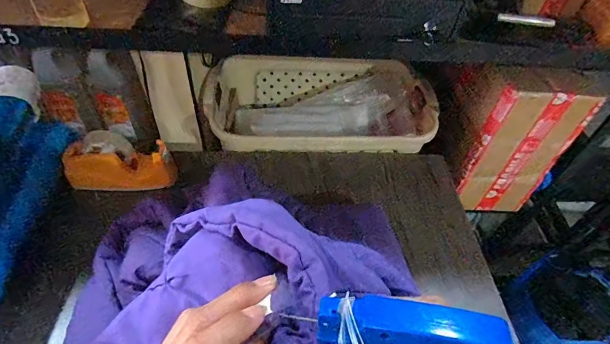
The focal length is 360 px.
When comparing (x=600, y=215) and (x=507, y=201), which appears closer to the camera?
(x=507, y=201)

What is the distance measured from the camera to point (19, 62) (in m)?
0.860

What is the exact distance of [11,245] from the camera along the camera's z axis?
1.912ft

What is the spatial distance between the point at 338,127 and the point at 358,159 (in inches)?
5.57

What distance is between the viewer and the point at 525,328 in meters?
1.133

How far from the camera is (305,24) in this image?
66.7cm

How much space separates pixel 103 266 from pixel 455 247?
60.2 centimetres

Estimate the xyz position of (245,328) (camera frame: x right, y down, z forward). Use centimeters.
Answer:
(-3.1, 8.1, 18.8)

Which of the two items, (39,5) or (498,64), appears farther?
(498,64)

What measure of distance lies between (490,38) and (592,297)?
31.57 inches

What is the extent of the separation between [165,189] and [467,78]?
2.395 ft

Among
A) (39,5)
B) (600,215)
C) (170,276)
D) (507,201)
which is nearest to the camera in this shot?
(170,276)

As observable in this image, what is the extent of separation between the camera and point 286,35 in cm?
68.1

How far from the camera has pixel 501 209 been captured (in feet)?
3.250

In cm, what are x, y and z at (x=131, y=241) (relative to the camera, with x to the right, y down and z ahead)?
(-25.7, 10.3, 53.9)

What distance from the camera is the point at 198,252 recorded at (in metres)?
0.389

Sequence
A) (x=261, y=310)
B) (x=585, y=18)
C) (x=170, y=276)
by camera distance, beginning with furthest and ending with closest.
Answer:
(x=585, y=18)
(x=170, y=276)
(x=261, y=310)

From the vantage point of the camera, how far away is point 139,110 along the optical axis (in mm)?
976

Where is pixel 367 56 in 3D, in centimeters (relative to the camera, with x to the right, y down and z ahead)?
(11.5, -21.2, 66.7)

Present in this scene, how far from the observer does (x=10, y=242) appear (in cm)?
58.1

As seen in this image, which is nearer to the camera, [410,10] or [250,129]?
[410,10]

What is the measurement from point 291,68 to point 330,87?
132 millimetres

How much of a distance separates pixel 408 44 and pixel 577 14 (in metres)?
0.416
